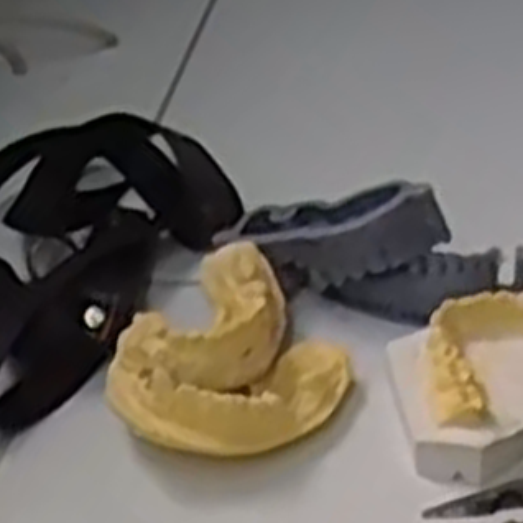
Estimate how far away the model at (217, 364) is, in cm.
40.9
